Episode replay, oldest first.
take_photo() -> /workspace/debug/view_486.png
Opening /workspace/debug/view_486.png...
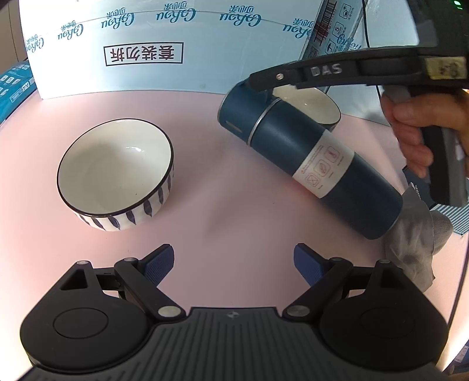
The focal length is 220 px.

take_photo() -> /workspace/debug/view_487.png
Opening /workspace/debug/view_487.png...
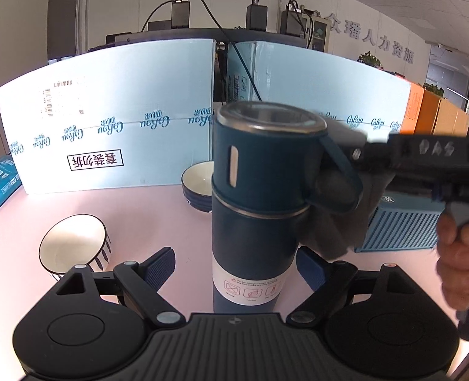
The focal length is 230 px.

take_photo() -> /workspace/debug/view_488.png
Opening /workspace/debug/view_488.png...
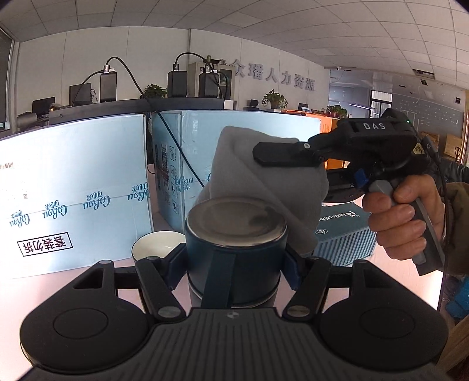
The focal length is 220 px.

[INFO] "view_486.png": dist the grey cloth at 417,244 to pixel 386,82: 20.8 cm
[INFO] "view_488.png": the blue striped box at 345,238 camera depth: 35.4 cm
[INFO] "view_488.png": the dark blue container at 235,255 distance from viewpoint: 9.6 cm
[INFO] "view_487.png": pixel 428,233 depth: 29.0 cm
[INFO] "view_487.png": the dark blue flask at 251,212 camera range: 11.5 cm
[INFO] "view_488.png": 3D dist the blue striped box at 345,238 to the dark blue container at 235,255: 33.0 cm
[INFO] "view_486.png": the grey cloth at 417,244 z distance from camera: 19.1 cm
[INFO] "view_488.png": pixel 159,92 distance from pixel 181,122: 342.2 cm
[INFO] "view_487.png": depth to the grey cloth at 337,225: 15.7 cm
